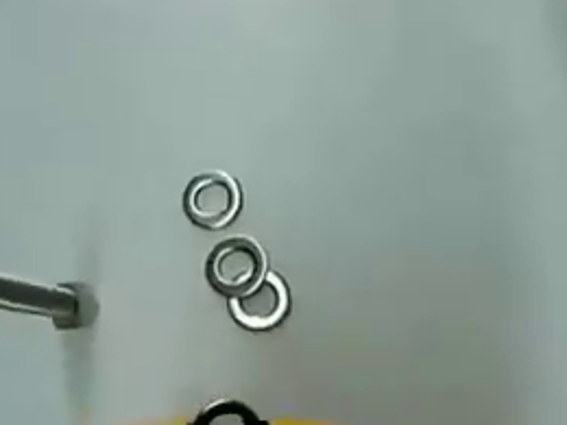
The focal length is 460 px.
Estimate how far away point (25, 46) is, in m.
0.190
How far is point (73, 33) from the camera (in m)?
0.186
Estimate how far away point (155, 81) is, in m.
0.169
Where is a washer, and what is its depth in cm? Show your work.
Location: (214, 179)
Edges: (192, 220), (234, 179)
Span in pixels = sqrt((234 - 192)^2 + (220 - 179)^2) = 59 px
Real span: about 1.9 cm
Depth = focal length * real span / span in pixels = 460 * 1.9 / 59 = 14.8 cm
